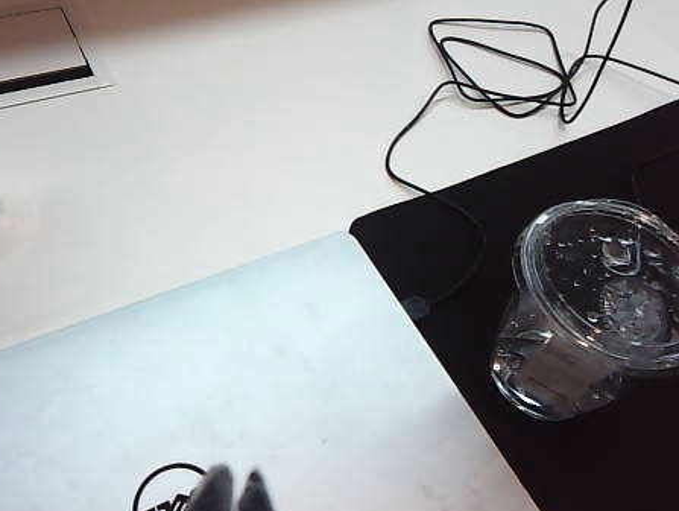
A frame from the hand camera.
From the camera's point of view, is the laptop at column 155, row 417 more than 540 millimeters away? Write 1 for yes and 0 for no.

0

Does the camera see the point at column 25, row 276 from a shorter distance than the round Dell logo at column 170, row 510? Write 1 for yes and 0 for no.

0

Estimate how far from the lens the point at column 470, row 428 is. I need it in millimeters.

386 millimeters

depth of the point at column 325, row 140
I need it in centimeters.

52.6 centimeters

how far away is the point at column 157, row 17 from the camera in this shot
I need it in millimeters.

584 millimeters

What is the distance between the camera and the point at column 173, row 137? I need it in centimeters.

50.4 centimeters

